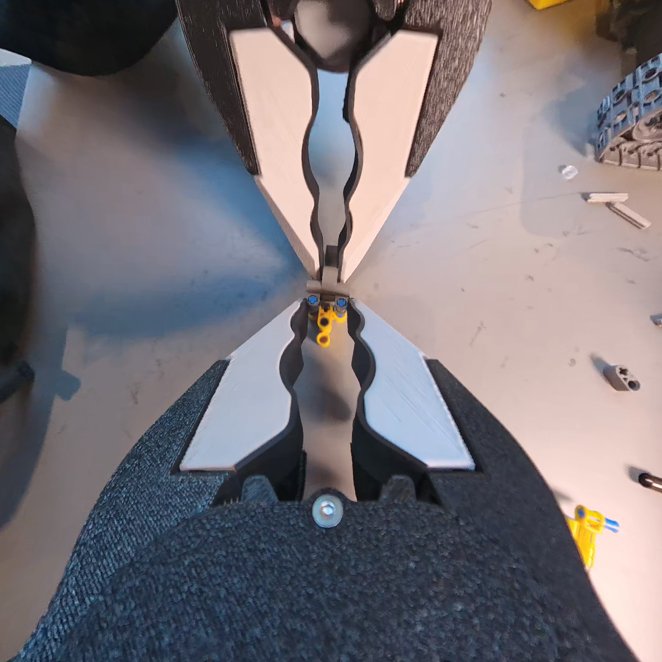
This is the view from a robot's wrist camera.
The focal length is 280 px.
How far do you reckon the point at (20, 280) is from the point at (182, 406), in inches?
7.5
Relative to the point at (182, 406), how far back does the point at (644, 342) sit, in inches?
3.3
Tell which is farther away: the point at (140, 194) or the point at (551, 465).
point at (140, 194)
distance from camera to the point at (624, 495), in inches?
5.7
Estimate the camera's range to the point at (20, 280). (Unit: inches)
6.9
Give me the range from the camera to the point at (573, 493). (Unit: inches)
5.7
What distance is there between the point at (624, 495) and the point at (644, 342), in inches?
3.4
